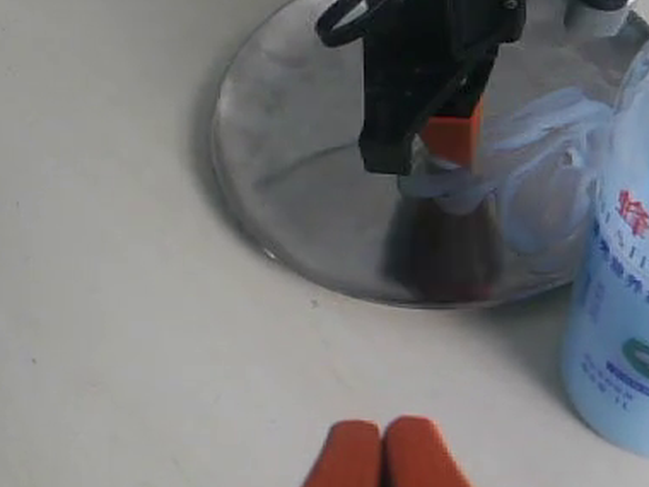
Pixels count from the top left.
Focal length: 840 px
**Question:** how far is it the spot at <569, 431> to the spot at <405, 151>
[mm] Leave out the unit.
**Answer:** 141

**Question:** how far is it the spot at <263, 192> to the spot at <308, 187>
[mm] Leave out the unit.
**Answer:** 24

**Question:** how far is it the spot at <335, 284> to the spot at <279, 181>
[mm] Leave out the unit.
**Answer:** 78

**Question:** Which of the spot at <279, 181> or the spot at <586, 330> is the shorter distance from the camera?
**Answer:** spot at <586, 330>

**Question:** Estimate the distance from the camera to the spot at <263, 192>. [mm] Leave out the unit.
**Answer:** 457

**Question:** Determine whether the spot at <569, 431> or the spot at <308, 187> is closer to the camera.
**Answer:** spot at <569, 431>

